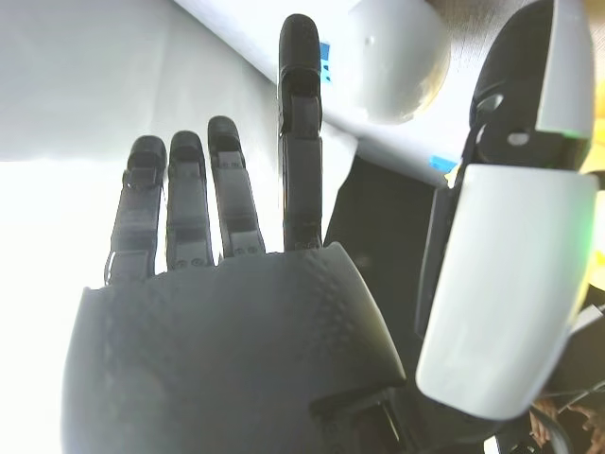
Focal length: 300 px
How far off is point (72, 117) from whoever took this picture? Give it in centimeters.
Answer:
about 23.7cm
